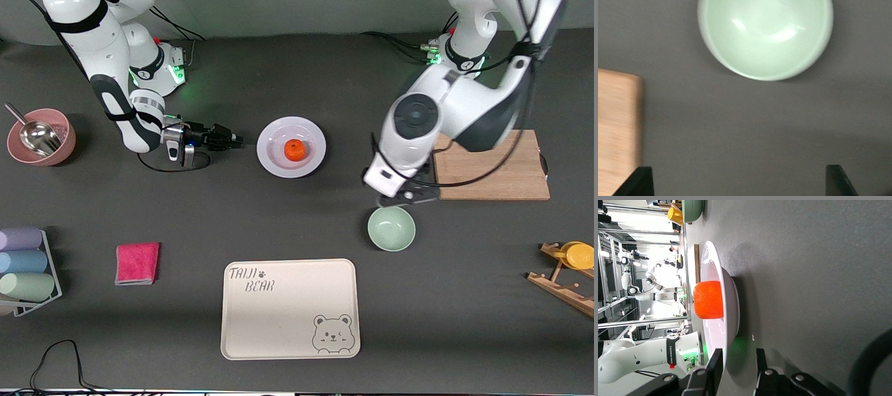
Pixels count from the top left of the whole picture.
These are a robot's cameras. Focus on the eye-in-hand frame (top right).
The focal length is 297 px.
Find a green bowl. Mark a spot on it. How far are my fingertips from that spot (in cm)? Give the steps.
Where the fingertips would meet: at (740, 185), depth ~ 16.4 cm
Green bowl: at (765, 14), depth ~ 35.6 cm
Ahead = object depth - fingertip depth = 35.6 - 16.4 = 19.2 cm
Right of the fingertips ~ 1.8 cm
Down from the fingertips ~ -13.3 cm
Distance = sqrt(ahead**2 + right**2 + down**2) = sqrt(19.2**2 + 1.8**2 + (-13.3)**2) = 23.4 cm
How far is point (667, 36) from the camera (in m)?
0.384
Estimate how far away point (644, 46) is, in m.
0.391
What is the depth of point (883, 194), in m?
0.398
